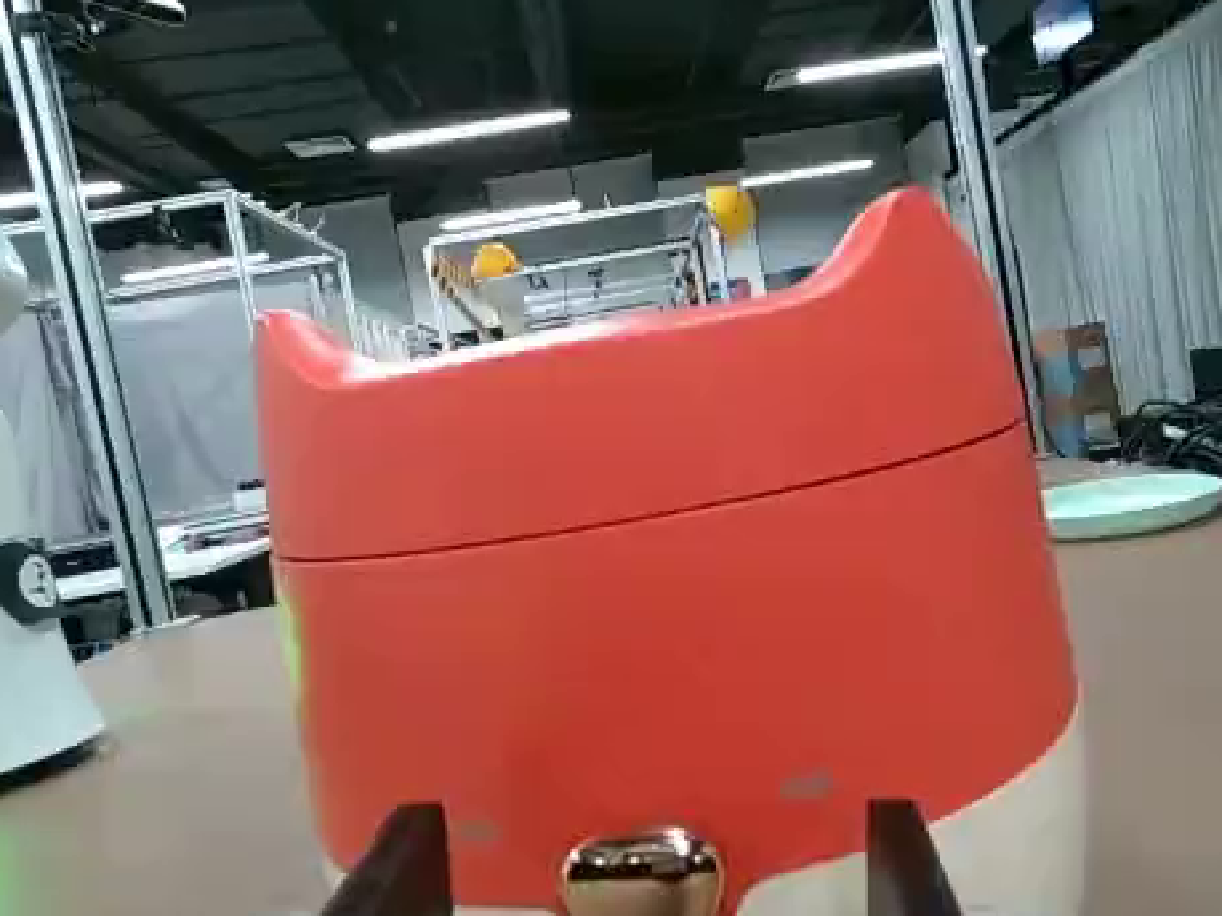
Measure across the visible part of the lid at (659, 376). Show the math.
Actual size: about 14.3 cm
Endpoints: (265, 454), (996, 311)
Size in pixels = sqrt((996 - 265)^2 + (454 - 311)^2) = 745 px
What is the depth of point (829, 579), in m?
0.167
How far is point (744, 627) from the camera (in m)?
0.164
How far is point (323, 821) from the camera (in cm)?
20.1
